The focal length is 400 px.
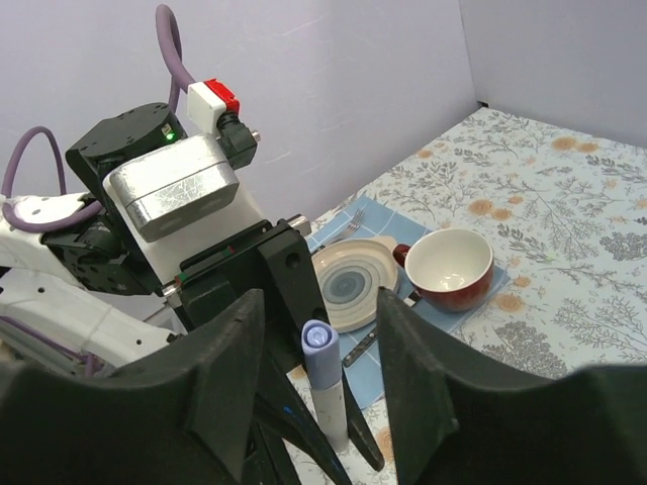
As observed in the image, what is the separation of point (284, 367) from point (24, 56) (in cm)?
59.7

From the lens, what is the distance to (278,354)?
0.224 meters

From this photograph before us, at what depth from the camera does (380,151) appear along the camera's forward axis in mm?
871

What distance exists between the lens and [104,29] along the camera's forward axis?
56.5cm

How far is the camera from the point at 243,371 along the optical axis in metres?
0.110

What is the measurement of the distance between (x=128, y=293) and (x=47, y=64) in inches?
18.16

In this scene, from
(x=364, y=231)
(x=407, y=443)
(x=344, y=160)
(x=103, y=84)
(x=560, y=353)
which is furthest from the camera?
(x=344, y=160)

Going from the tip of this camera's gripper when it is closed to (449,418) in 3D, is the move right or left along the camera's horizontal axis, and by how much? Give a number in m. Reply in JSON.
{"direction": "right", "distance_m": 0.021}

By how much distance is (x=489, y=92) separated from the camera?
866mm

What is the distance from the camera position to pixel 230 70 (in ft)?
2.189

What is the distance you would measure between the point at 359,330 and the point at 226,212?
1.407 ft

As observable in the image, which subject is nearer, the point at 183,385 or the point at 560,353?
the point at 183,385

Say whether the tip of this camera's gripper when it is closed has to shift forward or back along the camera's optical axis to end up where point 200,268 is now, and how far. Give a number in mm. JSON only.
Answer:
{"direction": "forward", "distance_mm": 34}

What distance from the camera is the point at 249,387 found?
0.119 meters

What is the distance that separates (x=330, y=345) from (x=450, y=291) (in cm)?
38.5

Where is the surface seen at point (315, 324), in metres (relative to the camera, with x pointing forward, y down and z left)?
(0.131, 0.026, 0.003)

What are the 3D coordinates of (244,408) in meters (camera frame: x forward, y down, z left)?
(0.113, 0.046, 0.023)

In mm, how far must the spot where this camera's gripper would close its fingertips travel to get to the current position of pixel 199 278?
63

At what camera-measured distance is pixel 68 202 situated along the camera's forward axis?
31.6 cm

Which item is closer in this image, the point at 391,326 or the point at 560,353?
the point at 391,326

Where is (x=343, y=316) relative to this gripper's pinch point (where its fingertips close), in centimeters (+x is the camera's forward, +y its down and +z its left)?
(45.3, 8.7, -3.1)

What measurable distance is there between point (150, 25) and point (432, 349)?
673mm

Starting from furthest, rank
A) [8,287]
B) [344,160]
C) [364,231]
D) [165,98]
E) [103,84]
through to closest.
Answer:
[344,160], [364,231], [165,98], [103,84], [8,287]

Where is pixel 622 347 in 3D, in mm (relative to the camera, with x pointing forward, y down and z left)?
(436, 111, -331)

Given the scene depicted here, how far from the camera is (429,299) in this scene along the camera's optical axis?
517mm

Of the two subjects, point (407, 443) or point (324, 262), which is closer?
point (407, 443)

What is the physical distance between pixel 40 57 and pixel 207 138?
0.575 meters
